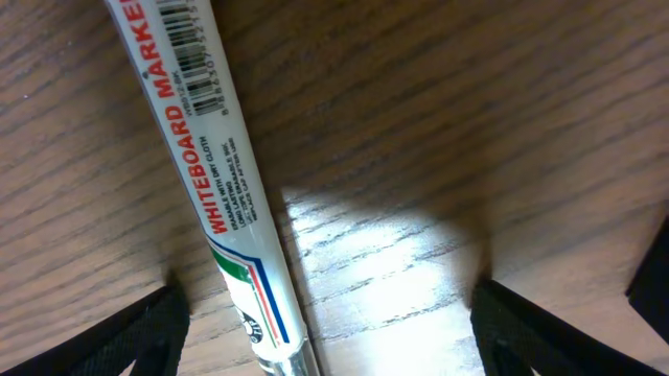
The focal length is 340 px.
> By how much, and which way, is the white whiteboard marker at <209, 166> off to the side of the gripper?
0.022 metres to the left.
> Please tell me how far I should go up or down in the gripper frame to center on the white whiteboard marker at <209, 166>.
Looks like 0.048 metres up.
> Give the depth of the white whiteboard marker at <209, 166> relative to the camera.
I'd estimate 0.063 metres.
